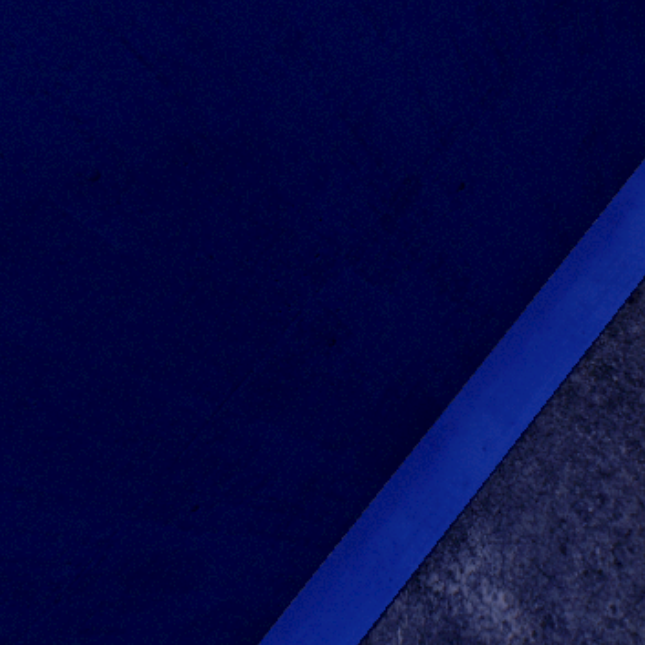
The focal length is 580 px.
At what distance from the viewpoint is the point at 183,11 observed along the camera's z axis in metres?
1.68

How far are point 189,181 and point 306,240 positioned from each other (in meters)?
0.64

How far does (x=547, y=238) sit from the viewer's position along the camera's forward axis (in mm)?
3746

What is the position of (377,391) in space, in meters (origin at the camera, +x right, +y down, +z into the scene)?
(0.33, 0.38, 3.49)

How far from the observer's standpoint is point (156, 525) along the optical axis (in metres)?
2.94

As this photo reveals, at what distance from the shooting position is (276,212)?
2321 mm

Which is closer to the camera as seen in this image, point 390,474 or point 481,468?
point 481,468

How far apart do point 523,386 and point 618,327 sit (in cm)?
72

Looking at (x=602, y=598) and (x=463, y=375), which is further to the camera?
(x=463, y=375)

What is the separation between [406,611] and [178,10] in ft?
11.8

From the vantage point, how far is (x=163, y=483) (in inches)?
111

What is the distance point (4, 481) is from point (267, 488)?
140 centimetres

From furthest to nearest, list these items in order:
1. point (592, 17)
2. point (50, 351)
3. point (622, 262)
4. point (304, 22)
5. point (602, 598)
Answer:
point (622, 262)
point (602, 598)
point (592, 17)
point (50, 351)
point (304, 22)

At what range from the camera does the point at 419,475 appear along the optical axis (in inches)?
161

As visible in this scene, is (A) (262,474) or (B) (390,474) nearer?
(A) (262,474)

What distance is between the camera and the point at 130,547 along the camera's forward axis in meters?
2.92

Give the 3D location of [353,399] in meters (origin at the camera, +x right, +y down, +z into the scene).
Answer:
(0.18, 0.41, 3.38)

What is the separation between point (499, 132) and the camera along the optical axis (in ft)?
9.42

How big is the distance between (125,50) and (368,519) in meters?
3.39

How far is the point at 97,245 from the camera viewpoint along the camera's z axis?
196 cm

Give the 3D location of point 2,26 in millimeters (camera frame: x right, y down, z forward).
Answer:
(-826, -771, 1461)

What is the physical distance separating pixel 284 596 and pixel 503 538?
4.85ft

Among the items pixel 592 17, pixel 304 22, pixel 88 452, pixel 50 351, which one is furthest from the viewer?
pixel 592 17
